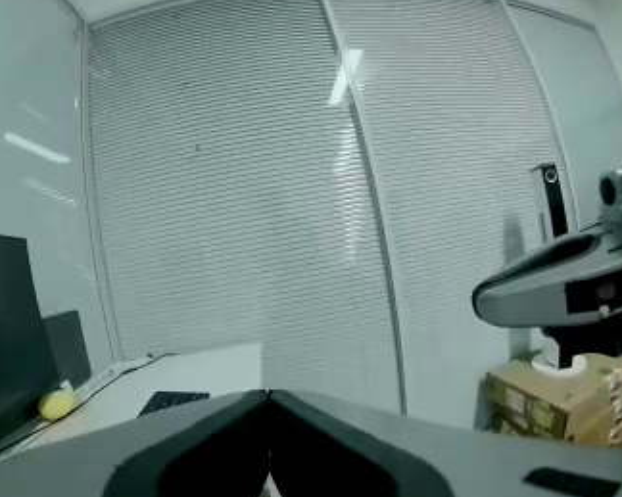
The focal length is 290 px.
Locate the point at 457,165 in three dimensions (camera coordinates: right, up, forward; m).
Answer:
(0.667, 0.368, 1.242)

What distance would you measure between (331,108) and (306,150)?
8.79 inches

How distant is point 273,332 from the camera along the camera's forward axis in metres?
1.091

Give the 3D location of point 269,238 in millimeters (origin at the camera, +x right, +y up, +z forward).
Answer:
(-157, 37, 1100)

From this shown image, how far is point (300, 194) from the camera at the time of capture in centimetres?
112.4

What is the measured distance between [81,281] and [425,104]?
5.282 feet

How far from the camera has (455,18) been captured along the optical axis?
1.295 meters

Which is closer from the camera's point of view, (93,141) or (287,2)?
(93,141)

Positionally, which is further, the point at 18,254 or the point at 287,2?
the point at 287,2

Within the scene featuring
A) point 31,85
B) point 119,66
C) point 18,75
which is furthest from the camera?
point 119,66

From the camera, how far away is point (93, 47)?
989 millimetres

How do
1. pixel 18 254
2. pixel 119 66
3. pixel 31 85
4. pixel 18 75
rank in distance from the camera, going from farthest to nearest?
pixel 119 66 > pixel 31 85 > pixel 18 75 > pixel 18 254

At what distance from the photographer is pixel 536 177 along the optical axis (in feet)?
4.243

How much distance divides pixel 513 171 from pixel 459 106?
41.3 centimetres

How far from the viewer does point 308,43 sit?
1.154 metres

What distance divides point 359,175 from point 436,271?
1.694ft

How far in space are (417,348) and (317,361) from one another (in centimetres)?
43.1

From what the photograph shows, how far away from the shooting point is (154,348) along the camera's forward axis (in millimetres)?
1015

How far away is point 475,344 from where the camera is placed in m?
1.234

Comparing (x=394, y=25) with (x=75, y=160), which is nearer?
(x=75, y=160)

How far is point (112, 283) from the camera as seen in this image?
3.271ft

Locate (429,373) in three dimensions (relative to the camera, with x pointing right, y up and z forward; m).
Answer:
(0.525, -0.540, 1.192)

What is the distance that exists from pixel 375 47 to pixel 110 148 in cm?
127.4
